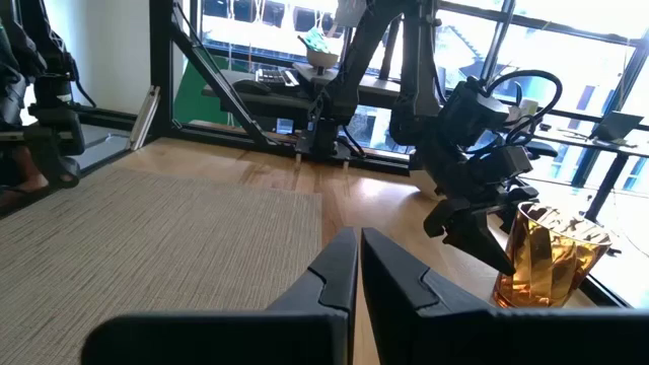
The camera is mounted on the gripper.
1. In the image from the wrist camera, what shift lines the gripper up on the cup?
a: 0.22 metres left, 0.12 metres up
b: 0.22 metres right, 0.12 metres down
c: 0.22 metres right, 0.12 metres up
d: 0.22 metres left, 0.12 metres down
b
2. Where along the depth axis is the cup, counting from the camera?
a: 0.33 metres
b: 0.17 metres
a
